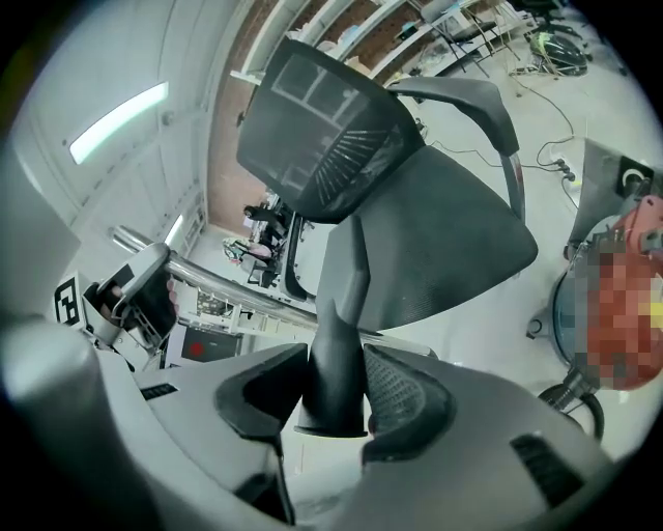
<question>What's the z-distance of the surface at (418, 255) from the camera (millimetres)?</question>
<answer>I'd estimate 333 mm.</answer>
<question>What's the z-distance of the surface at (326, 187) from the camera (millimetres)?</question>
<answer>I'd estimate 516 mm.</answer>
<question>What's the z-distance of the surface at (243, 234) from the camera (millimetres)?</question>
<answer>I'd estimate 5119 mm.</answer>
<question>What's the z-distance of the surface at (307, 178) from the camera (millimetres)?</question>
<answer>I'd estimate 503 mm.</answer>
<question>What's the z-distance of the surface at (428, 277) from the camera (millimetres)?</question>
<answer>I'd estimate 299 mm.</answer>
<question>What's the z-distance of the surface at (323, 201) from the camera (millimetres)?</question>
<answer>I'd estimate 554 mm.</answer>
